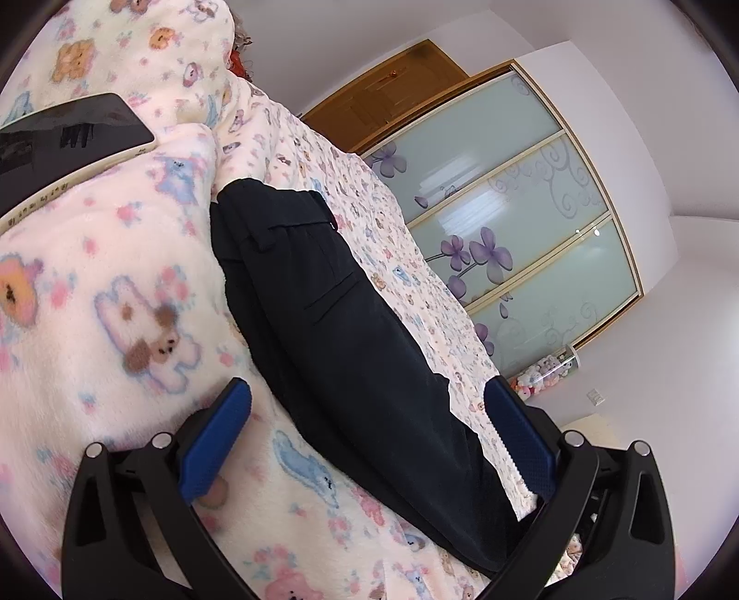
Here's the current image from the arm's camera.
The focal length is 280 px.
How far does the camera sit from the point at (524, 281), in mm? Somewhere near 2101 millimeters.
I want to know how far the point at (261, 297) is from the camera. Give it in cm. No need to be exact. The camera is 14 centimeters from the point at (261, 297).
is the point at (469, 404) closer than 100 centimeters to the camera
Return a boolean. true
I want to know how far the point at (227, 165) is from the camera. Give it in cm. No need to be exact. Maybe 21 centimeters.
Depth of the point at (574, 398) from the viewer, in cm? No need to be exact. Roughly 164 centimeters from the viewpoint.
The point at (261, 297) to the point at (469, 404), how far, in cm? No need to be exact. It comes to 57 centimeters.
